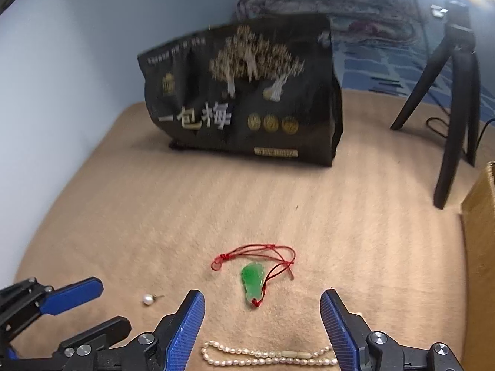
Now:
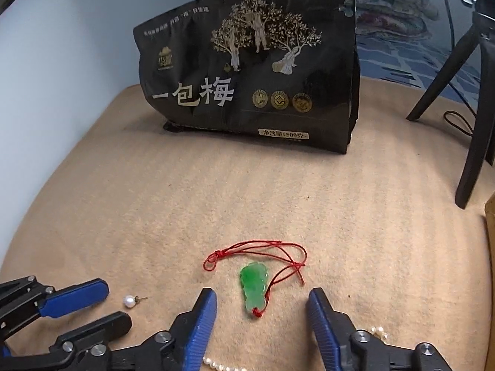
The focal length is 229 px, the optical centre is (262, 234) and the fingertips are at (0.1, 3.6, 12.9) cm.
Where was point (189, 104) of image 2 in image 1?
[192, 127]
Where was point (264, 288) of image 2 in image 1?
[261, 283]
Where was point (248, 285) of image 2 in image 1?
[248, 281]
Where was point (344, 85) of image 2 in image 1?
[325, 108]
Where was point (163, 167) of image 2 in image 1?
[171, 183]
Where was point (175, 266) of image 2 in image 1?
[187, 268]
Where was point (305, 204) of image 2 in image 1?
[294, 212]
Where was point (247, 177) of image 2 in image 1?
[246, 191]
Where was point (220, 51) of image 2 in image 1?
[218, 80]
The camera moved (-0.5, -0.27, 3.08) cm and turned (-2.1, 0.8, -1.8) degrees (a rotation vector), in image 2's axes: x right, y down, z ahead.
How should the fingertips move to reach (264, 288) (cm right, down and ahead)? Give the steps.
Same point in image 1: (261, 283)
Lens distortion: small
Corrected for the turn = (261, 283) rotated by (2.1, -0.8, 1.8) degrees = (256, 274)
Shift in y = 274 - 288 = -14 px
Pixels from centre = 274 - 234 = 40 px
Depth = (focal length × move down - pixels from centre × move ahead) / shift = (229 × (-0.27) - 40 × 3.08) / (-14) = (-61.83 - 123.2) / (-14) = -185.03 / (-14) = 13.2 cm
Right of the camera = (x - centre x) × depth / focal length = (264 - 262) × 13.2 / 229 = 0.1 cm
Down from the camera = (y - centre y) × depth / focal length = (288 - 234) × 13.2 / 229 = 3.1 cm
From the fingertips = (right, down, depth) - fingertips = (0.1, 3.1, 13.2) - (0.1, 3.6, 12.9) = (0.0, -0.5, 0.3) cm
Between the fingers? yes
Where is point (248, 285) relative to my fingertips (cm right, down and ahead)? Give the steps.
Same point in image 1: (248, 281)
Lens distortion: small
Corrected for the turn = (248, 281) rotated by (2.1, -0.8, 1.8) degrees = (244, 272)
Shift in y = 272 - 285 = -13 px
Pixels from centre = 272 - 234 = 38 px
Depth = (focal length × move down - pixels from centre × move ahead) / shift = (229 × (-0.27) - 38 × 3.08) / (-13) = (-61.83 - 117.04) / (-13) = -178.87 / (-13) = 13.8 cm
Right of the camera = (x - centre x) × depth / focal length = (248 - 262) × 13.8 / 229 = -0.8 cm
Down from the camera = (y - centre y) × depth / focal length = (285 - 234) × 13.8 / 229 = 3.1 cm
From the fingertips = (right, down, depth) - fingertips = (-0.8, 3.1, 13.8) - (0.1, 3.6, 12.9) = (-0.9, -0.5, 0.9) cm
Between the fingers? maybe
